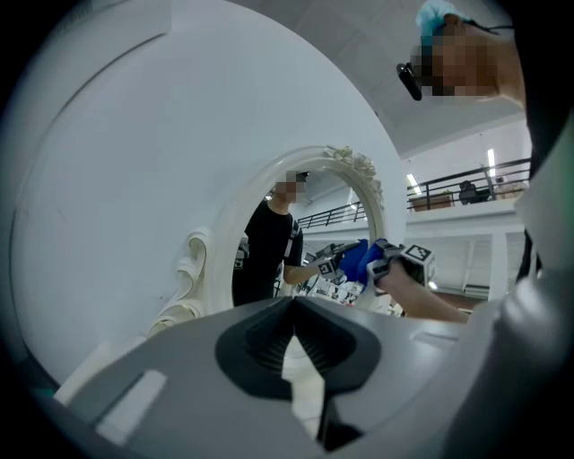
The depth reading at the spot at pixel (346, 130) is 17.1 in.
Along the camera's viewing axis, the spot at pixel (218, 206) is 9.7 in out.
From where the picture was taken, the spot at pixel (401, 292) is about 8.7 in away.
